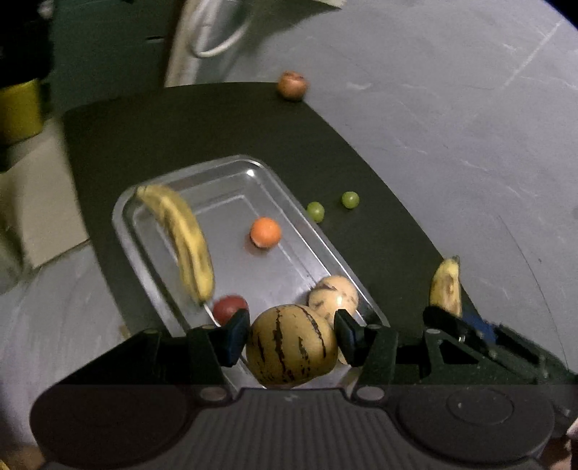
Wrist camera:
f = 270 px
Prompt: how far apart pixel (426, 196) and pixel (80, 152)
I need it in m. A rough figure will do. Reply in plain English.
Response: Estimated: 0.56 m.

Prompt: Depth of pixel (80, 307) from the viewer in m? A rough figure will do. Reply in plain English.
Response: Pixel (80, 307) sits about 0.75 m away.

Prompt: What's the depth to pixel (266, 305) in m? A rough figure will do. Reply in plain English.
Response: The depth is 0.27 m.

